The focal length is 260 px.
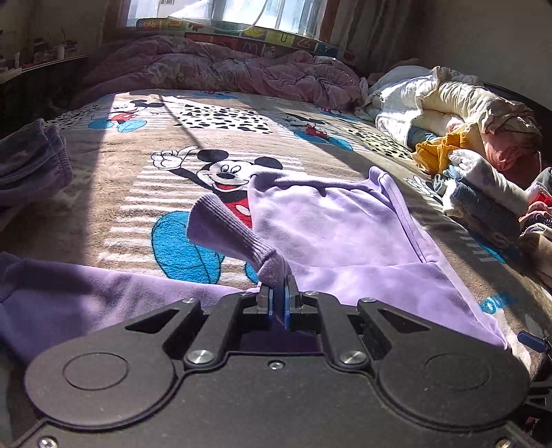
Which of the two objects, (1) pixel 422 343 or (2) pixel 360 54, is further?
(2) pixel 360 54

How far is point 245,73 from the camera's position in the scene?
1.18 metres

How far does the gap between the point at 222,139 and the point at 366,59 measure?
1562mm

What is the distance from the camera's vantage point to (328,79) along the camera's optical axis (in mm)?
1313

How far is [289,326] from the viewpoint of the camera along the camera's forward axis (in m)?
0.10

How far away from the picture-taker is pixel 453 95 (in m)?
0.72

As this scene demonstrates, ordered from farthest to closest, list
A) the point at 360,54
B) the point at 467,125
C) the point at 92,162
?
the point at 360,54
the point at 467,125
the point at 92,162

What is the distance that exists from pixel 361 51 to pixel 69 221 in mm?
1916

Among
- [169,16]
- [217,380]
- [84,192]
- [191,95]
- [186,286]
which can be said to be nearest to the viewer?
[217,380]

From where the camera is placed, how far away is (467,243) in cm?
41.4

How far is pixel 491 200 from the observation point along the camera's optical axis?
1.443ft

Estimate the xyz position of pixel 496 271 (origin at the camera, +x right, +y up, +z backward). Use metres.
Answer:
(0.424, -0.095, -0.358)

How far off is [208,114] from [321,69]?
0.95 metres

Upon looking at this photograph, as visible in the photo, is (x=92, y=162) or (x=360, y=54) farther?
(x=360, y=54)

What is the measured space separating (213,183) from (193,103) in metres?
0.62

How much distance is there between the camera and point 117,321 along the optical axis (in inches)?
6.44

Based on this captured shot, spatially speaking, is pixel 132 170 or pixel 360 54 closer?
pixel 132 170

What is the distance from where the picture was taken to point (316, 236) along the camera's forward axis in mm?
312

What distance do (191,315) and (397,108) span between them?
4.086ft

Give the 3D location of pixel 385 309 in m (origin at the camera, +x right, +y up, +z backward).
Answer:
(0.039, -0.032, -0.084)

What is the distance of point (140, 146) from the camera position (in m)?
0.45

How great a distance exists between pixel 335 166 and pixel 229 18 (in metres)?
1.40

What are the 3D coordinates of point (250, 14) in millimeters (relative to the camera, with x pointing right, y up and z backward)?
(-166, 1273, -1191)
